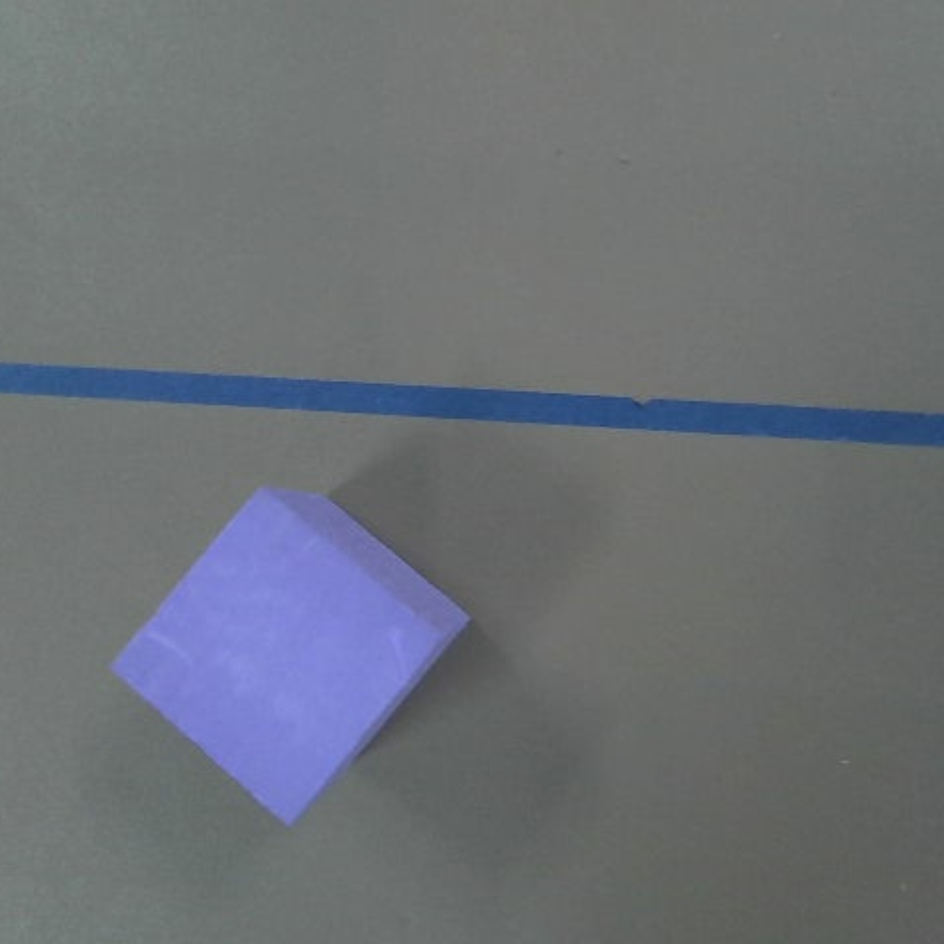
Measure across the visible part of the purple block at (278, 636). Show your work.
True span ≈ 6.1 cm
Edges: (193, 565), (381, 723)
Span in the image = √((381 − 193)² + (723 − 565)²) = 246 px
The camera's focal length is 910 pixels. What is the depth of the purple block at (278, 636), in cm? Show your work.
Distance from the camera = focal length × true span ÷ span in the image = 910 × 6.1 ÷ 246 = 22.6 cm
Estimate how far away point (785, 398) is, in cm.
27.8
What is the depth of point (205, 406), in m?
0.29
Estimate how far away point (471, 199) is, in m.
0.29
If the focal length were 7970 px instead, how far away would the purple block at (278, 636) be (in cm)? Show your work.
Distance from the camera = focal length × true span ÷ span in the image = 7970 × 6.1 ÷ 246 = 197.6 cm
